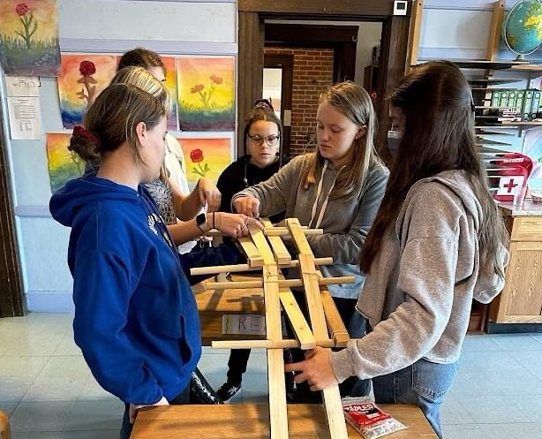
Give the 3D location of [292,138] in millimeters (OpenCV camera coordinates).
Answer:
(319, -1197, 6841)

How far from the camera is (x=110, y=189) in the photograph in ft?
3.08

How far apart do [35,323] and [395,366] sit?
2.83 meters

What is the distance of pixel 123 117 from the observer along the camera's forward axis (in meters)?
0.96

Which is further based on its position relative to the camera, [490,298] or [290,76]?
[290,76]

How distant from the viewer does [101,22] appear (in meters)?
2.81

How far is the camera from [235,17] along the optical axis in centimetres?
284

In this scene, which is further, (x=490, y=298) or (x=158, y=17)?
(x=158, y=17)

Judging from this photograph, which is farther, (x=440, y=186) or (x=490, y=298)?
(x=490, y=298)

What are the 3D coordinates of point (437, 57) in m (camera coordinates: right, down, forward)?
(1.08, -1.05, 3.01)

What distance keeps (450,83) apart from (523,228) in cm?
226

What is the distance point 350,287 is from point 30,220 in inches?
94.2

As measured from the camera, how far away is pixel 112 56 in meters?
2.85

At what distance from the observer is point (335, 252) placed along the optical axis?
58.6 inches

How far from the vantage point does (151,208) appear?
3.83 feet

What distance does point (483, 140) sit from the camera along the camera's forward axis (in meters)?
3.10

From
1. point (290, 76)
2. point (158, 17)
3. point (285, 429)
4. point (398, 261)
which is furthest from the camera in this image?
point (290, 76)

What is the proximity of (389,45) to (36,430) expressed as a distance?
9.42 feet

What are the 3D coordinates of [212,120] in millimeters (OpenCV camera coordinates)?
(-378, -636, 2986)

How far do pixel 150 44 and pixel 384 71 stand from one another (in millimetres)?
1496

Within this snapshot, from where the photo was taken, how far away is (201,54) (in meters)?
2.88

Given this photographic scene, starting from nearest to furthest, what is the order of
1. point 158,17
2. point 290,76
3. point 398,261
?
1. point 398,261
2. point 158,17
3. point 290,76

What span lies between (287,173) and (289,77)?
17.5 feet
